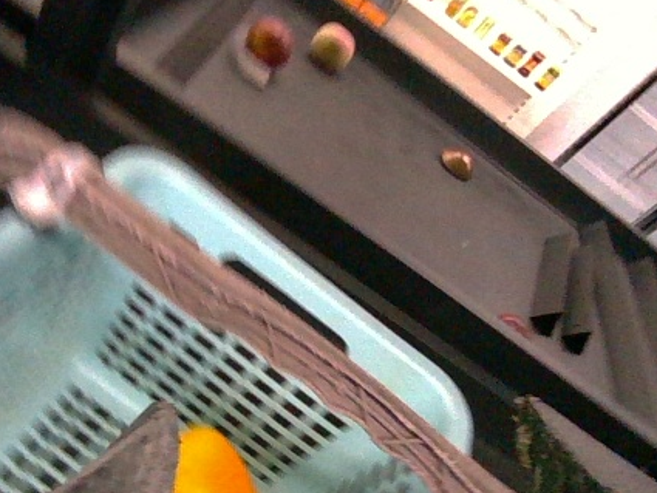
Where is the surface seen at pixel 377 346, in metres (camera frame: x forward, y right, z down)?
(0.426, 0.034, 0.070)

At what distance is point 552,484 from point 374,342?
0.340 metres

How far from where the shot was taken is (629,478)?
8.0 cm

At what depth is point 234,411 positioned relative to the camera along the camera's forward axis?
0.465 m

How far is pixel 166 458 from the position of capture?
91mm

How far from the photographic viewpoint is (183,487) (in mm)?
410

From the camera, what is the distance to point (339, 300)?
16.70 inches

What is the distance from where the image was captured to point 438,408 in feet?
1.405

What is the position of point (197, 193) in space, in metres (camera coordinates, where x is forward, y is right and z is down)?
(0.409, -0.088, -0.035)

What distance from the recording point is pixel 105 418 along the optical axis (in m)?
0.450

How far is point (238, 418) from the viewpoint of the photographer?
0.467m

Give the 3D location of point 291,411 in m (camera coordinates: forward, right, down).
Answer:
(0.449, -0.028, 0.122)

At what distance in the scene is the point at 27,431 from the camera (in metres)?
0.401
